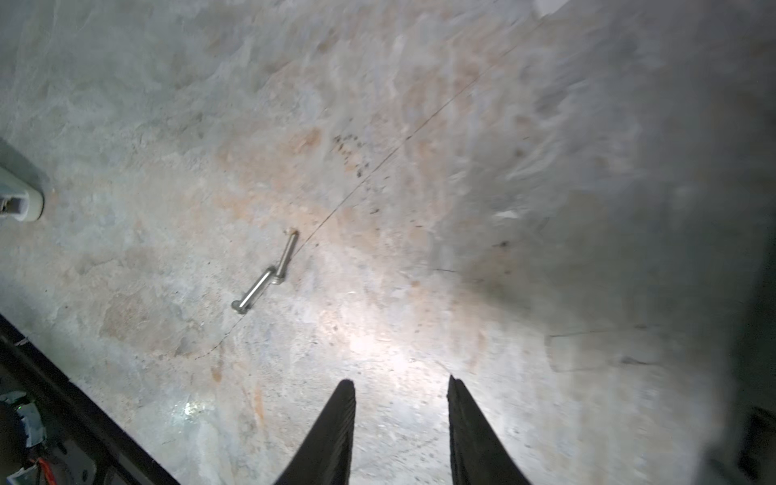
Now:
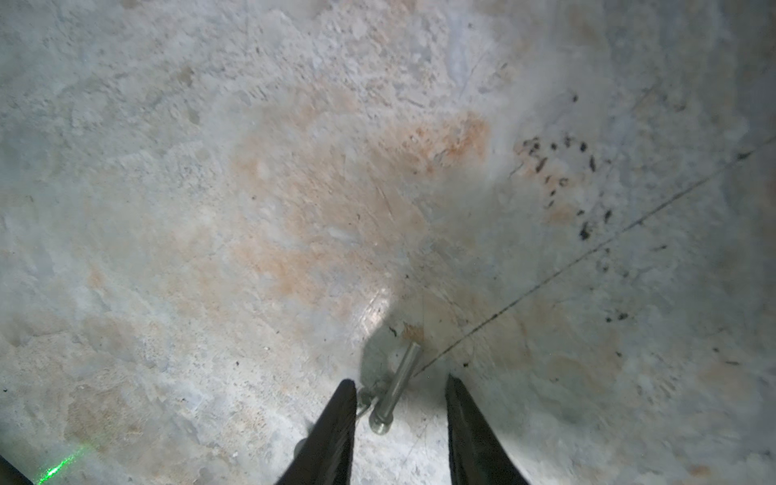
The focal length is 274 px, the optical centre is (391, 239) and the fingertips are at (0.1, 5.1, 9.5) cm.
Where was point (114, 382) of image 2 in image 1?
[137, 288]
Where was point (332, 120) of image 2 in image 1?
[260, 133]
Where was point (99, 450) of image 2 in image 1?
[120, 339]
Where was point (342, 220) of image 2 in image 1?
[264, 178]
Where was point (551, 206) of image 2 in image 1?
[346, 163]
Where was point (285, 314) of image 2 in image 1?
[235, 230]
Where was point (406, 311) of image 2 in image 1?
[290, 220]
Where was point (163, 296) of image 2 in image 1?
[174, 229]
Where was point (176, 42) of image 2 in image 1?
[196, 102]
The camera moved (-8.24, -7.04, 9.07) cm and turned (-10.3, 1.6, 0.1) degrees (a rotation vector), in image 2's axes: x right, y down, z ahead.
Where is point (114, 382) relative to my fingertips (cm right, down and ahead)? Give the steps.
Match in image 1: (137, 288)
Lens distortion: small
Without the rotation = (137, 288) rotated by (10.3, -1.6, -0.1) degrees = (127, 239)
Parallax in y = 239 − 382 = -143 px
Pixels from centre = 239 − 239 = 0 px
Depth = (focal length × move down − pixels from centre × move ahead) / parallax = (274 × (-7.04) − 0 × 9.07) / (-143) = (-1928.96 − 0) / (-143) = -1928.96 / (-143) = 13.5 cm
Right of the camera ≈ -13.8 cm
Down from the camera ≈ 6.6 cm
From the fingertips = (right, down, depth) − fingertips = (-13.8, 6.6, 13.5) − (0.1, 5.1, 9.5) = (-13.9, 1.5, 4.0) cm
Is that point where the fingertips would close? no
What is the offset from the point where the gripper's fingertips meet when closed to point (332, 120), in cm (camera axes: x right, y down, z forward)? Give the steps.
Match in image 1: (260, 133)
Lens distortion: small
Without the rotation = (260, 133) rotated by (10.3, -1.6, -0.1) degrees = (237, 70)
Parallax in x = 237 − 332 = -95 px
Pixels from centre = 237 − 391 = -154 px
Depth = (focal length × move right − pixels from centre × move ahead) / parallax = (274 × (-8.24) − (-154) × 9.07) / (-95) = (-2257.76 − (-1396.78)) / (-95) = -860.98 / (-95) = 9.1 cm
Right of the camera ≈ -2.0 cm
Down from the camera ≈ -3.7 cm
From the fingertips = (right, down, depth) − fingertips = (-2.0, -3.7, 9.1) − (0.1, 5.1, 9.5) = (-2.1, -8.8, -0.4) cm
Is that point where the fingertips would close? no
